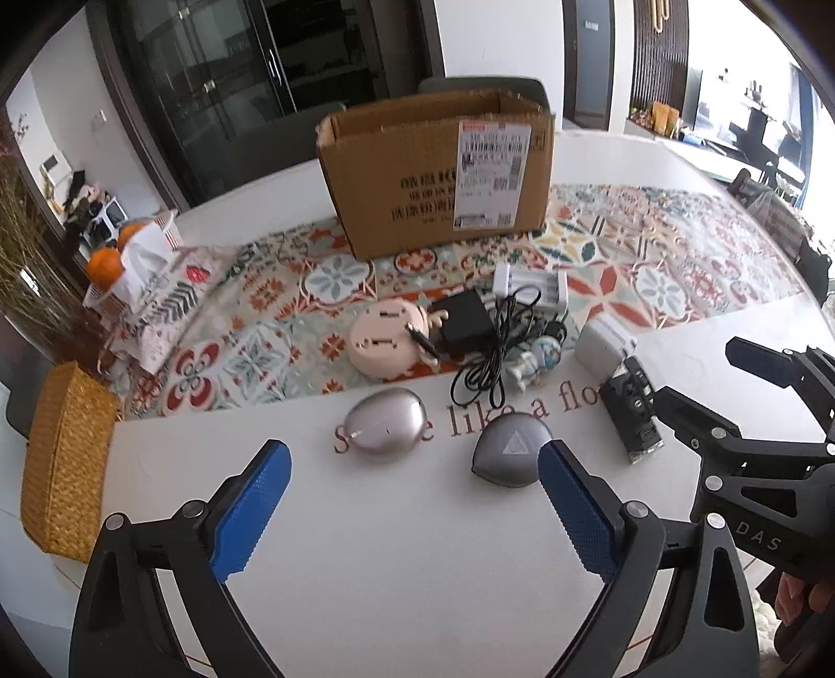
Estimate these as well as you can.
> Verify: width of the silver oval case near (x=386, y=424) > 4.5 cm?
yes
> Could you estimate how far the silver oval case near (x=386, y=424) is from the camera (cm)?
I'd estimate 22.4 cm.
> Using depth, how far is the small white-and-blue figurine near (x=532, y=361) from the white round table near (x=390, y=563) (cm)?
About 18.6 cm, straight-line.
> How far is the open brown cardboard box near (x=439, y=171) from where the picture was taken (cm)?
28.0 cm from the camera.
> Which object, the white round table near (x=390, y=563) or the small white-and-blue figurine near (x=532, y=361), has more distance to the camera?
The small white-and-blue figurine, it's more distant.
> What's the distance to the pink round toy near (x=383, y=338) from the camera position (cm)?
25.7 cm or so.
